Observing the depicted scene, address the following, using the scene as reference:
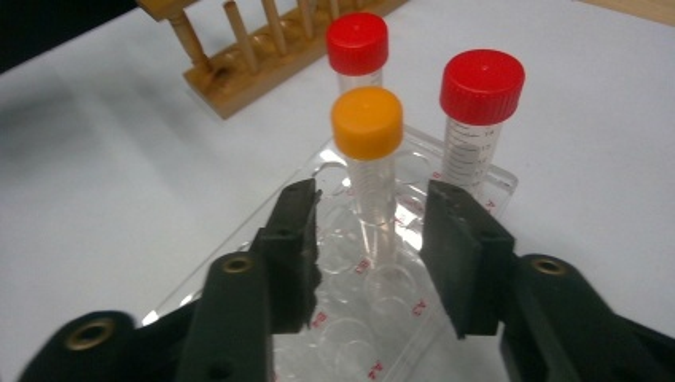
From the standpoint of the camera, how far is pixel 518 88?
8.8 centimetres

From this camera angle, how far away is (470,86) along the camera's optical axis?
3.53 inches

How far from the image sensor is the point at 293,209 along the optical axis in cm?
8.6

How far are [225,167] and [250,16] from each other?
20.9 centimetres

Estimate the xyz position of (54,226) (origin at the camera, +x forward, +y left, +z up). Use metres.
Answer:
(0.247, 0.203, -0.026)

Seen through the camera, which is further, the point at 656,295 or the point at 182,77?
the point at 182,77

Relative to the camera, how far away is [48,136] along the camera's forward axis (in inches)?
12.13

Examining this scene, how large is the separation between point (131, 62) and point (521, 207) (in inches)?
15.21

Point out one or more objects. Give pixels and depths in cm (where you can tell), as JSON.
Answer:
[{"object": "orange-capped tube", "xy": [370, 171], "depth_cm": 10.7}, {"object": "clear rack", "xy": [397, 309]}]

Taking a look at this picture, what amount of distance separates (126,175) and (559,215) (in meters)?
0.30

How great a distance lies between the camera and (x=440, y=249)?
89mm

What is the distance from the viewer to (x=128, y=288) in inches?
8.32

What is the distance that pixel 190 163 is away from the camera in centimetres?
26.4

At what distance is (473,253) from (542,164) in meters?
0.18

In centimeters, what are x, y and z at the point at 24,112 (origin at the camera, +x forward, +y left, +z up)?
(33.4, 30.4, 7.6)

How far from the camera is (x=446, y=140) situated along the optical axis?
0.11 meters

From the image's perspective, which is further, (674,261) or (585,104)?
(585,104)

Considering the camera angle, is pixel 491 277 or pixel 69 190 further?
pixel 69 190
